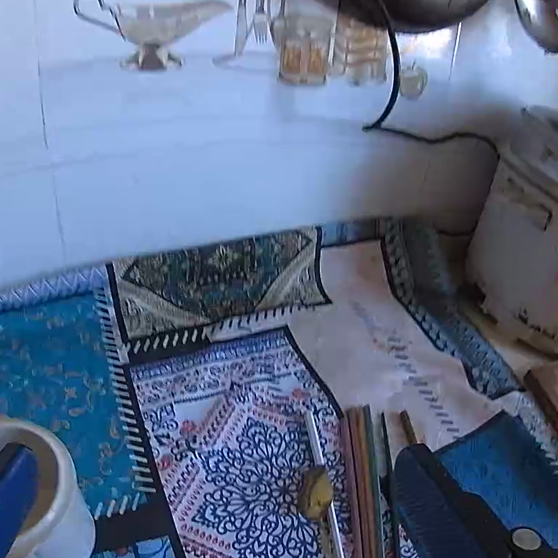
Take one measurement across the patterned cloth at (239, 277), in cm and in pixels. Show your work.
Actual size ≈ 24.0 cm
Endpoints: (116, 302), (317, 262)
Size in pixels = sqrt((317 - 116)^2 + (302 - 262)^2) = 205 px
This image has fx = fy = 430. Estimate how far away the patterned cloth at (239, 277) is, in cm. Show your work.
Distance = focal length * actual size / size in pixels = 430 * 24.0 / 205 = 50.3 cm
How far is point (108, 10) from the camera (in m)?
0.269
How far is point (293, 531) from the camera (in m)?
0.289
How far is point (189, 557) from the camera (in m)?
0.271
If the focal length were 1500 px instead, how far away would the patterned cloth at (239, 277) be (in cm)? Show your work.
Distance = focal length * actual size / size in pixels = 1500 * 24.0 / 205 = 175.6 cm
